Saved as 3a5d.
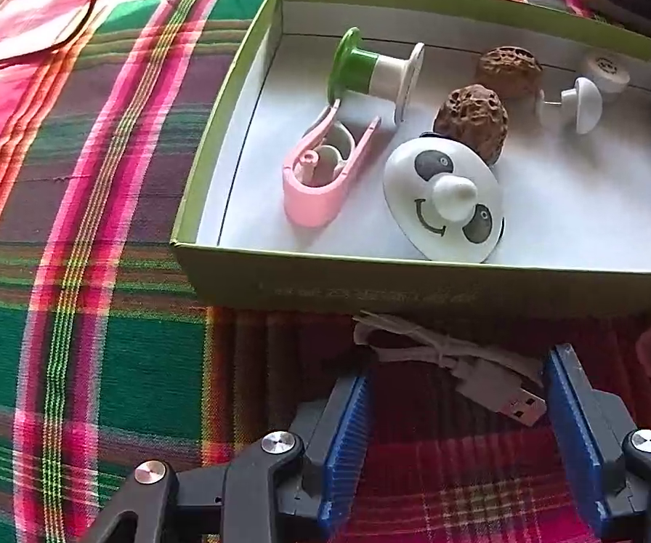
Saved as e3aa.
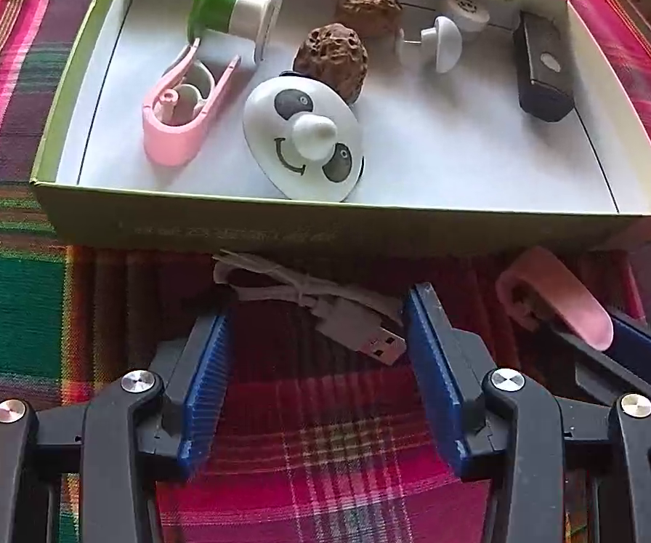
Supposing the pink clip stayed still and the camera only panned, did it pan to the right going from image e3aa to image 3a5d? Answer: no
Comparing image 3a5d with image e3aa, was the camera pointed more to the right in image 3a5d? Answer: no
